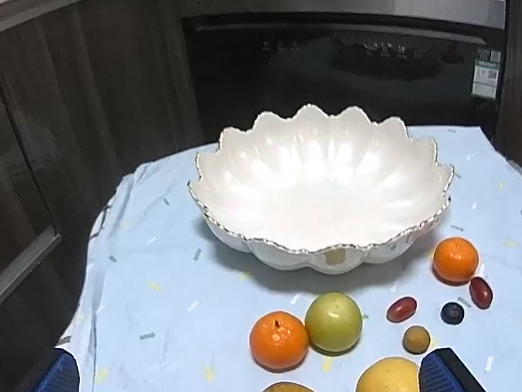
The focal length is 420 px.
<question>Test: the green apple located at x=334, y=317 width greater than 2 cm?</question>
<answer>Yes</answer>
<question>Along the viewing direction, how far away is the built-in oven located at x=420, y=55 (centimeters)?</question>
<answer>59.3 cm</answer>
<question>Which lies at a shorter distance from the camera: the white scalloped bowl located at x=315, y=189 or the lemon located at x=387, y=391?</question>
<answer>The lemon</answer>
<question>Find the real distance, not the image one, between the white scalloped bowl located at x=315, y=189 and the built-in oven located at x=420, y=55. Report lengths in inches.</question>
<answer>12.6 in</answer>
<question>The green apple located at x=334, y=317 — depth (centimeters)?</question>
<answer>31.3 cm</answer>
